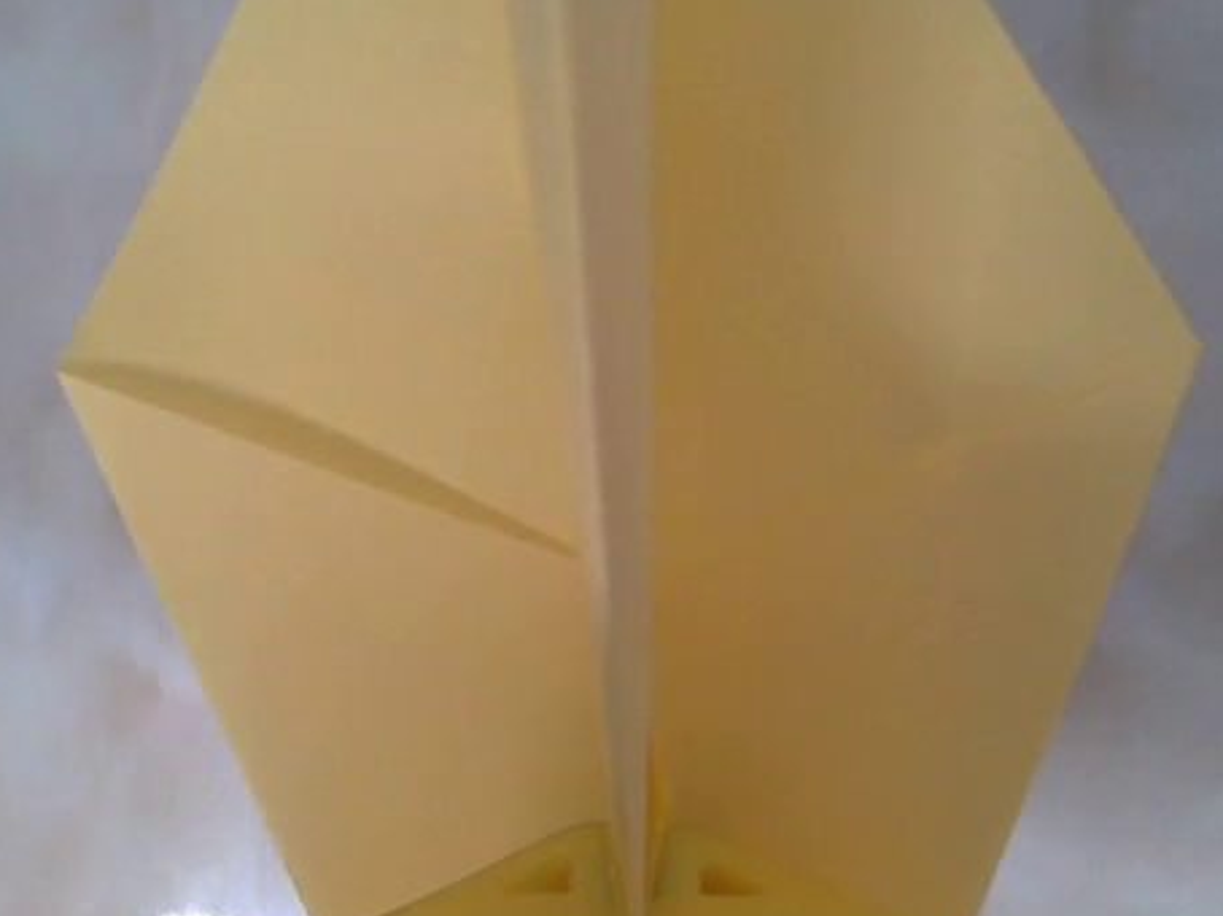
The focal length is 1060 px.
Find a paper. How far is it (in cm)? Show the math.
Pixel: (629, 362)
Edge pixels: (74, 394), (1181, 394)
Apparent span = 1181 - 74 = 1107 px
Physical span: about 9.1 cm
Distance from the camera = focal length * physical span / apparent span = 1060 * 9.1 / 1107 = 8.7 cm
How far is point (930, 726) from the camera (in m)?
0.090
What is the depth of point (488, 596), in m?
0.086
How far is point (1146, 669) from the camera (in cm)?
14.0
